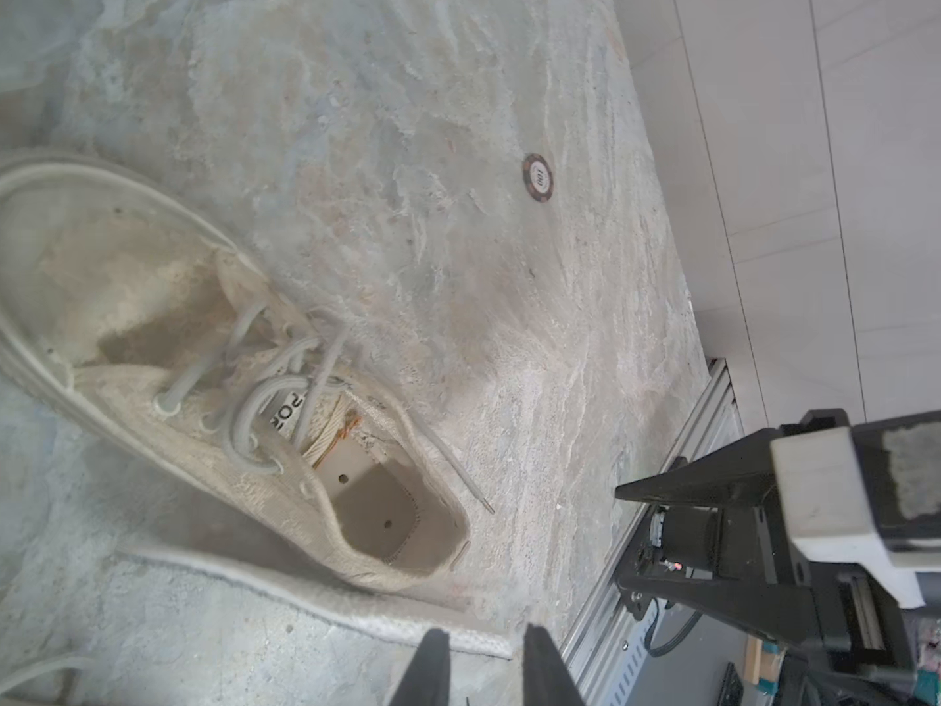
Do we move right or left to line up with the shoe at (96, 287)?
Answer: left
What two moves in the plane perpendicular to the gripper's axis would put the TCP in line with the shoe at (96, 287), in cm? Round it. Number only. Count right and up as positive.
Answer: [-15, 5]
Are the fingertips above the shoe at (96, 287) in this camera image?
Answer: no
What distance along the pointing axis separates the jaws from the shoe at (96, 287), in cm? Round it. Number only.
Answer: 10
